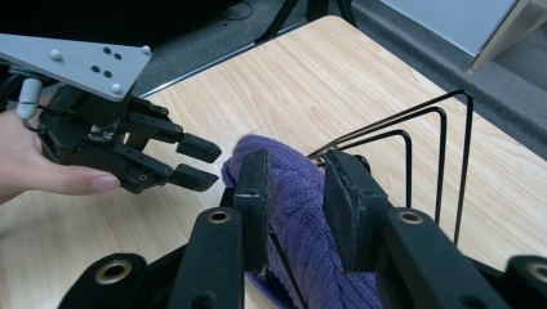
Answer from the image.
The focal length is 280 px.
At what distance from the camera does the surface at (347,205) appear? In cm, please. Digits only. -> 7.8
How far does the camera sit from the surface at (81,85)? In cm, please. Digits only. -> 17.2
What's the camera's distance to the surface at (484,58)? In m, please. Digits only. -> 1.218
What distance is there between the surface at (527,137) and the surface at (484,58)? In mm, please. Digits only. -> 384
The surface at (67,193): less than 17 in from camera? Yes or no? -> Yes
